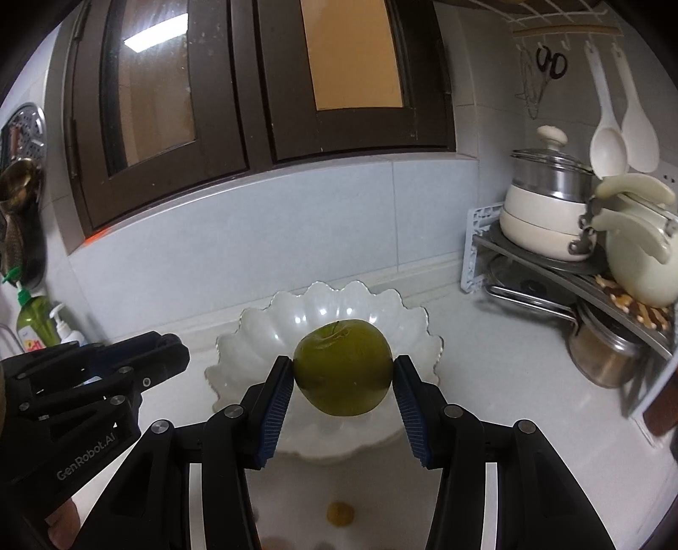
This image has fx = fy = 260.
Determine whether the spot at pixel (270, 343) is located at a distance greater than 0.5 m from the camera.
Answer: No.
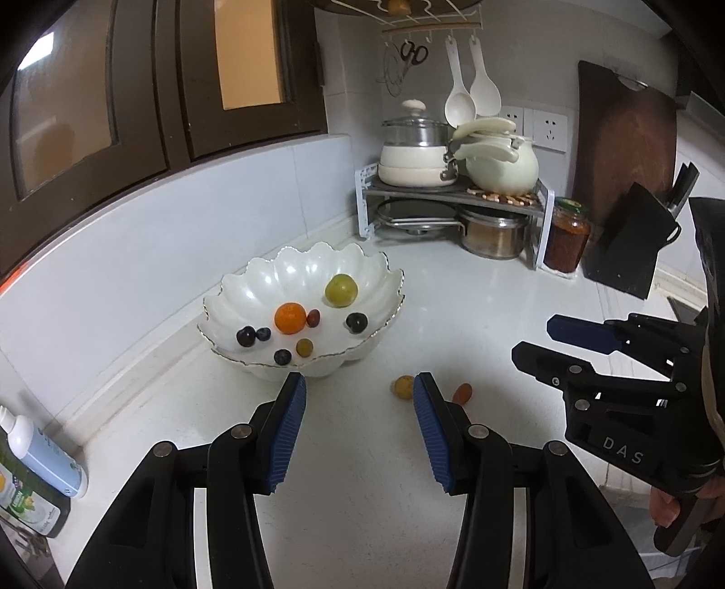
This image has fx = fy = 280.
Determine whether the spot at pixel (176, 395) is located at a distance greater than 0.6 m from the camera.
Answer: No.
